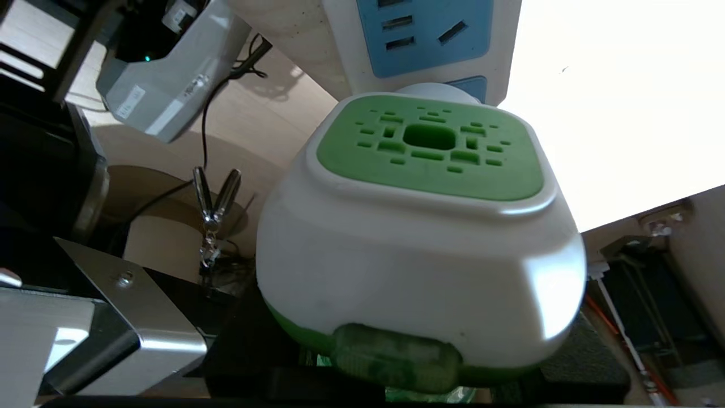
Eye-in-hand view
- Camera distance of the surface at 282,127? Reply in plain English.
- The camera is separated from the surface at 282,127 by 129.7 centimeters.
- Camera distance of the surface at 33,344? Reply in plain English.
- The camera is separated from the surface at 33,344 by 22.9 centimeters.
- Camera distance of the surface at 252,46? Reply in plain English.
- The camera is separated from the surface at 252,46 by 76.5 centimeters.
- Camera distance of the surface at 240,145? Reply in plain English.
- The camera is separated from the surface at 240,145 by 133.9 centimeters.
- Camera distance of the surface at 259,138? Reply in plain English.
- The camera is separated from the surface at 259,138 by 132.7 centimeters.
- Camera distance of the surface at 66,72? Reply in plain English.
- The camera is separated from the surface at 66,72 by 54.9 centimeters.
